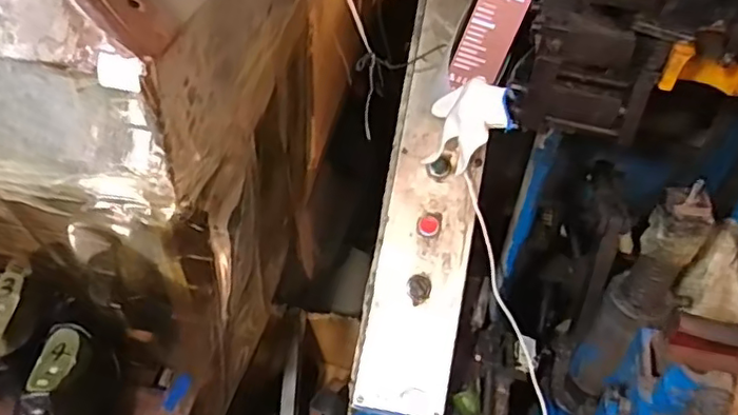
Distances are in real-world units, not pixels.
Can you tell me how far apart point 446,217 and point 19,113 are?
569 mm

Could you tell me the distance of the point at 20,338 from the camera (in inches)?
30.94

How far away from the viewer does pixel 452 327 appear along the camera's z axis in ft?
2.92

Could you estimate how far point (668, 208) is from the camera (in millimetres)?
659

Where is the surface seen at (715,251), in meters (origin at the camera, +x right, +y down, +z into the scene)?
(0.445, 0.056, 0.808)

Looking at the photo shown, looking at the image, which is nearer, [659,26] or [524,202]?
[659,26]

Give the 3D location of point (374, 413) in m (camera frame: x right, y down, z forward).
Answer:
(0.008, 0.287, 0.876)

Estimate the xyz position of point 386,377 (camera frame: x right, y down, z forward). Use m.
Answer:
(0.025, 0.240, 0.885)

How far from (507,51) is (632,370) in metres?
0.43

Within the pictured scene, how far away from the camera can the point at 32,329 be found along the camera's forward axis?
80.8 cm

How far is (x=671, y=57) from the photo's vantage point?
25.07 inches

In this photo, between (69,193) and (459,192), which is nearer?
(69,193)

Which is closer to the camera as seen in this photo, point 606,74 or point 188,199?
point 188,199

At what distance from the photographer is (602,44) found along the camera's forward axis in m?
0.65

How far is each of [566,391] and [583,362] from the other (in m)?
0.09

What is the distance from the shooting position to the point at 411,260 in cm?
90.9

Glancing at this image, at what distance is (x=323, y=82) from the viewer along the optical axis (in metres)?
1.12

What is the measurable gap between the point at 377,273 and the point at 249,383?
576mm

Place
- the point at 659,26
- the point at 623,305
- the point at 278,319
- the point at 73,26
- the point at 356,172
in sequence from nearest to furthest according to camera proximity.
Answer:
the point at 73,26 → the point at 659,26 → the point at 623,305 → the point at 278,319 → the point at 356,172

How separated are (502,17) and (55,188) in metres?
0.57

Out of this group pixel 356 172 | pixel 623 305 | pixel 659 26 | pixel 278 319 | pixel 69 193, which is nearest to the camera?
pixel 69 193

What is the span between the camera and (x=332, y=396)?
48.44 inches

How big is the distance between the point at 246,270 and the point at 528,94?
409 mm
